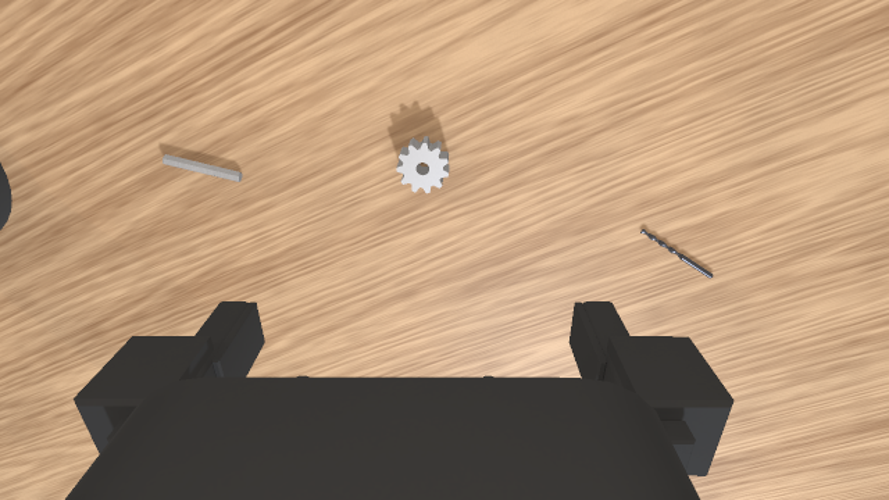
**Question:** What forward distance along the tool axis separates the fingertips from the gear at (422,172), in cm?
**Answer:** Roughly 11.6 cm.

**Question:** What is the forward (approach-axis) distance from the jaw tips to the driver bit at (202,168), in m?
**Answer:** 0.123 m.

